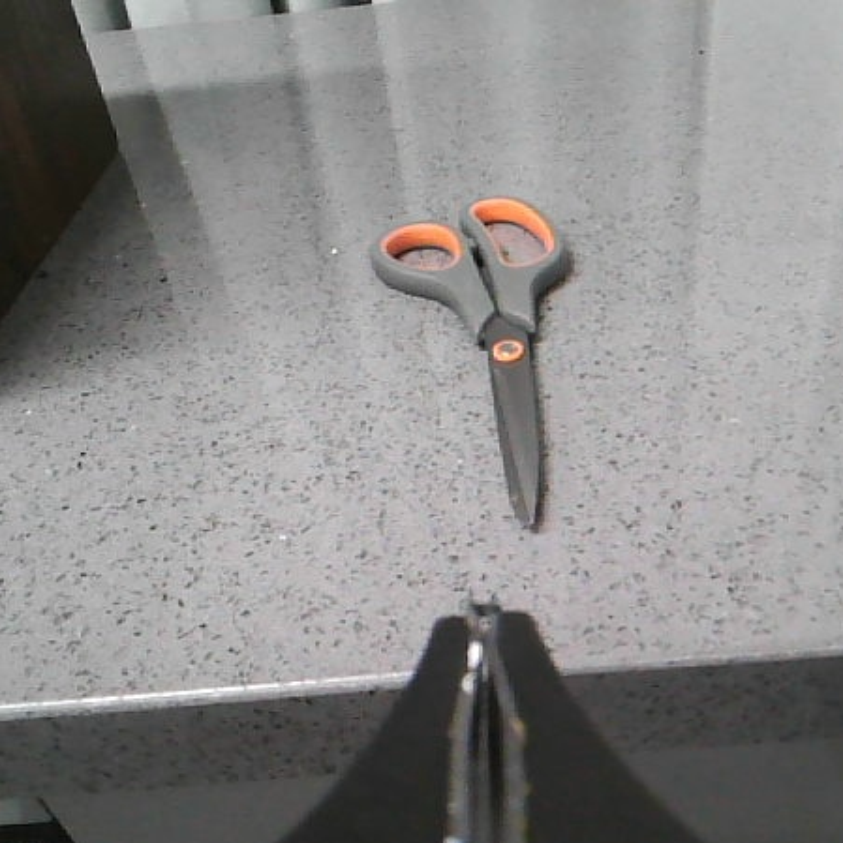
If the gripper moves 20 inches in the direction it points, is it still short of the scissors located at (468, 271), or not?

no

